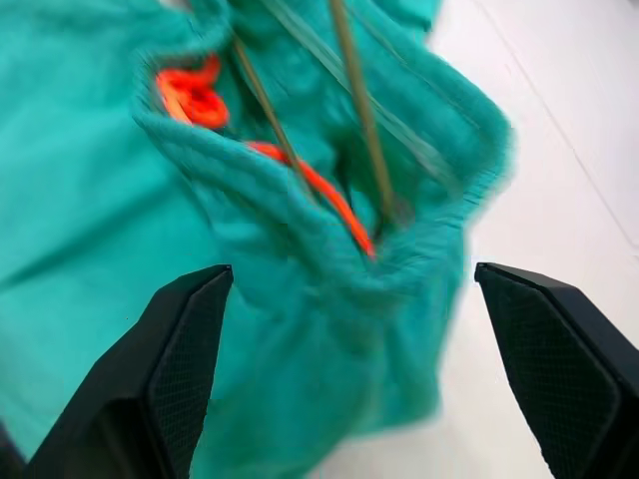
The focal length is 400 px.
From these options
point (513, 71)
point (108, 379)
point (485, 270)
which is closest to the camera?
point (108, 379)

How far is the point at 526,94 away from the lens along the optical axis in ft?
1.09

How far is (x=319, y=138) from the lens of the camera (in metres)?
0.18

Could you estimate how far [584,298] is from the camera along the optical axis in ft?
0.25

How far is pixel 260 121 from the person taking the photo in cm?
18.4

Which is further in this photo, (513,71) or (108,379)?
(513,71)

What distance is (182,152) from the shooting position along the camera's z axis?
0.14m

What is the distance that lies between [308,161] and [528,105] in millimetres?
250

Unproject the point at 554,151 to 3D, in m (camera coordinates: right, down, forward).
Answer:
(0.205, -0.075, 0.333)

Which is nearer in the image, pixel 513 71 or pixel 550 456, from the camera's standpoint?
pixel 550 456

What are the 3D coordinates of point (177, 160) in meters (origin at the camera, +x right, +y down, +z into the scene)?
(-0.052, -0.030, 0.150)

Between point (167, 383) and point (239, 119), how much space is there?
14.4 cm

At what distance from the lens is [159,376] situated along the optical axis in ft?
0.20

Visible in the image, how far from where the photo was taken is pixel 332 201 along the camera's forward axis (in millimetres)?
171

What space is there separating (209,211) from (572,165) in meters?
0.33

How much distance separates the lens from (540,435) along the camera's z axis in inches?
2.98

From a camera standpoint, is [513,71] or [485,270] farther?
[513,71]

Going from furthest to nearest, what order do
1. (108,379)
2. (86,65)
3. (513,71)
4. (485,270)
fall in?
(513,71)
(86,65)
(485,270)
(108,379)

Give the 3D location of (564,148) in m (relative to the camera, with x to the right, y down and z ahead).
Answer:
(0.217, -0.079, 0.339)

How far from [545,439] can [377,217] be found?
115mm

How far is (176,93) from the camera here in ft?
0.54

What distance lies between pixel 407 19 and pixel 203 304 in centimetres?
25.9

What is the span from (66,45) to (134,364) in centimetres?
16.9
